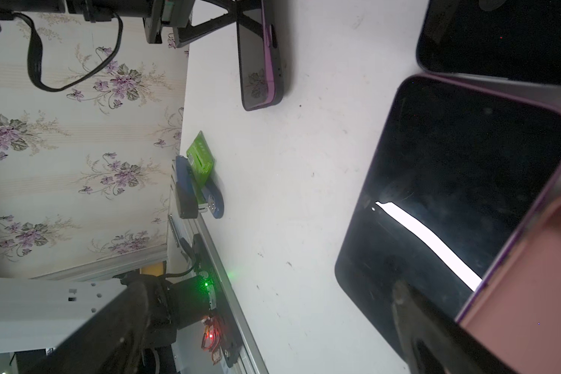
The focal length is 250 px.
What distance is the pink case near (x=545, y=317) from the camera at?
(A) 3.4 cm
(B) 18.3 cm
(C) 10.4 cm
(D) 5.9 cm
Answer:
C
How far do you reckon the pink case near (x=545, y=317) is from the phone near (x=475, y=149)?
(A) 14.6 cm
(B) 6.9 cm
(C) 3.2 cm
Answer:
B
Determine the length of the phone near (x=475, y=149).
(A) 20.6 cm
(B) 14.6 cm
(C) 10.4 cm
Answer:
B
